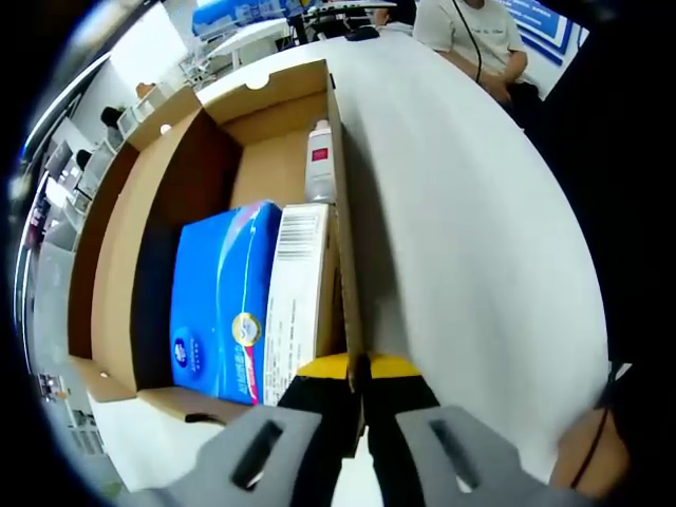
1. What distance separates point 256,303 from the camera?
about 0.122m
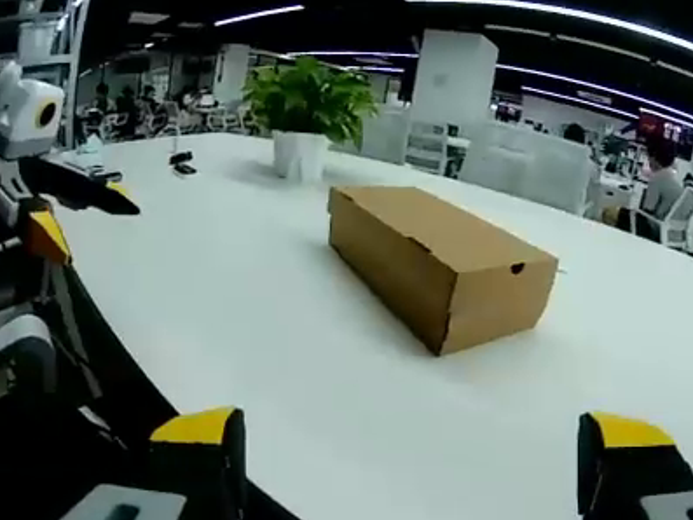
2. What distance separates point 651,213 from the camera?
about 2.048m
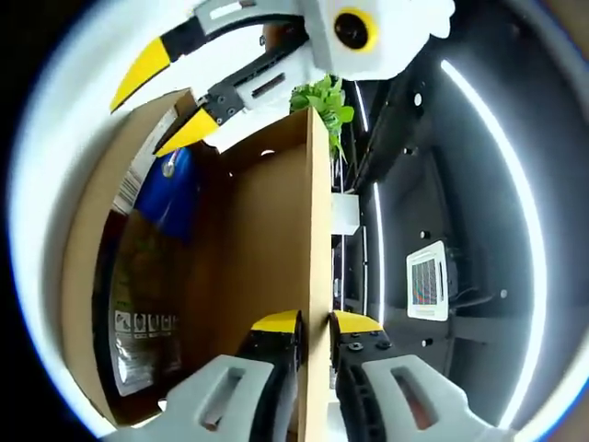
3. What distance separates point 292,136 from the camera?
about 0.192m
